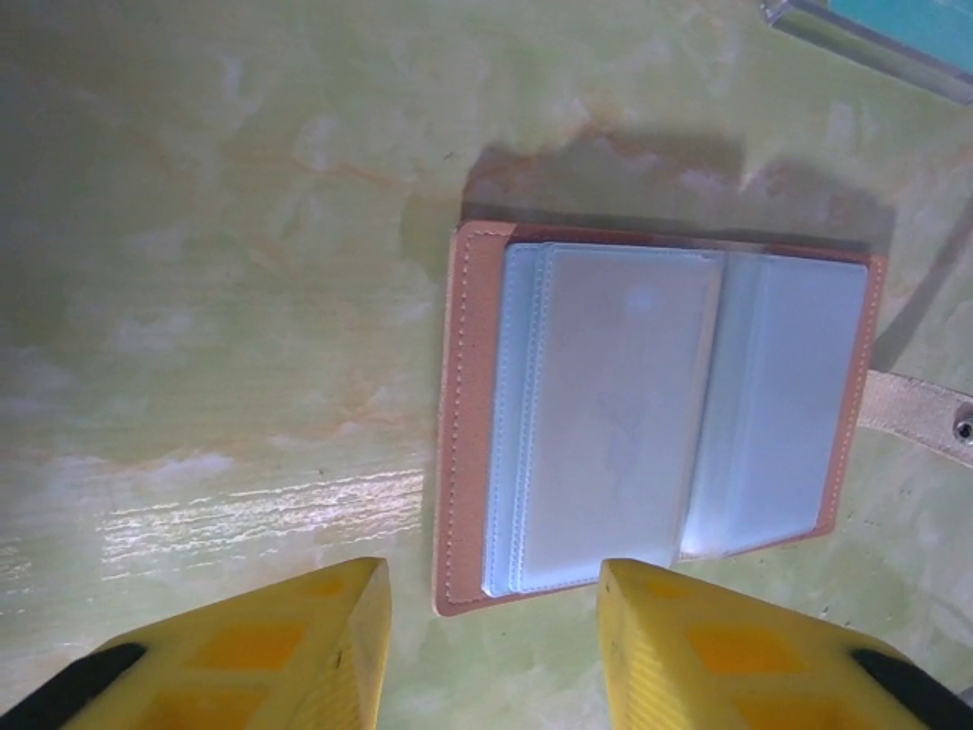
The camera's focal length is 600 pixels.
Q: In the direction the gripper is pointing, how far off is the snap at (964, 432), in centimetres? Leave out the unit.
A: 9.0
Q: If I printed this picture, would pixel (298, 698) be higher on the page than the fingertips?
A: no
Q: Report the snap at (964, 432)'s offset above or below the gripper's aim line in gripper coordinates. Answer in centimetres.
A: 4.0 down
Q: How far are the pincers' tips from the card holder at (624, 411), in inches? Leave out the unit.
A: 3.1
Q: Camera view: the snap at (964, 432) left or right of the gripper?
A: right
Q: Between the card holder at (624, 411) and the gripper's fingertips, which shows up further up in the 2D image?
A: the card holder at (624, 411)
